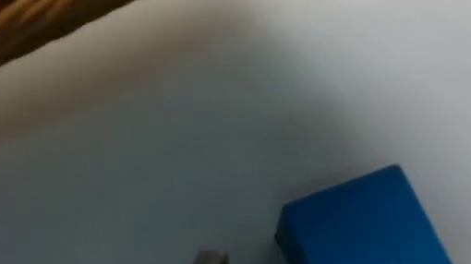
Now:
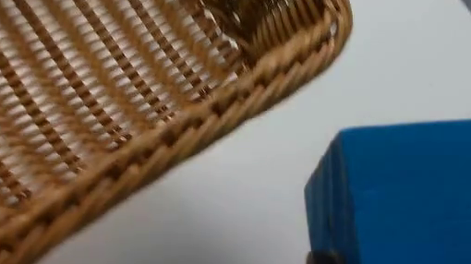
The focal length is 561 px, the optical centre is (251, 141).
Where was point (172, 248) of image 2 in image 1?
[268, 81]
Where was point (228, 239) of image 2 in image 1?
[340, 74]
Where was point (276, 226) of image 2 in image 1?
[404, 61]
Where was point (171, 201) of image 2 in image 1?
[268, 26]
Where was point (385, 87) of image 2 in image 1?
out of view
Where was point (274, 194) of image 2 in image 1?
[403, 22]
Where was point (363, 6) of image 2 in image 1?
out of view
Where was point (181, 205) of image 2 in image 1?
[281, 31]
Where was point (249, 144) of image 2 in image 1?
out of view
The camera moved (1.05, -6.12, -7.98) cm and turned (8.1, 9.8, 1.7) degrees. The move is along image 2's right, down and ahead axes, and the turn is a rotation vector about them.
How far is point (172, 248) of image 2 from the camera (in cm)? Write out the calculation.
Match in image 1: (268, 81)
Lens distortion: small
Corrected for the turn = (268, 81) rotated by (-8.1, -9.8, -1.7) degrees = (171, 161)
Disparity in y = 161 - 248 = -87 px
Pixels from centre = 161 - 141 = 20 px
Depth = (focal length * move down - pixels from centre * move ahead) / disparity = (561 * (-6.12) - 20 * (-7.98)) / (-87) = (-3433.32 - (-159.6)) / (-87) = -3273.72 / (-87) = 37.6 cm
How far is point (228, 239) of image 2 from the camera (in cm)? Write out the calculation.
Match in image 1: (340, 74)
Lens distortion: small
Corrected for the turn = (340, 74) rotated by (-8.1, -9.8, -1.7) degrees = (242, 153)
Disparity in y = 153 - 239 = -86 px
Pixels from centre = 153 - 141 = 12 px
Depth = (focal length * move down - pixels from centre * move ahead) / disparity = (561 * (-6.12) - 12 * (-7.98)) / (-86) = (-3433.32 - (-95.76)) / (-86) = -3337.56 / (-86) = 38.8 cm
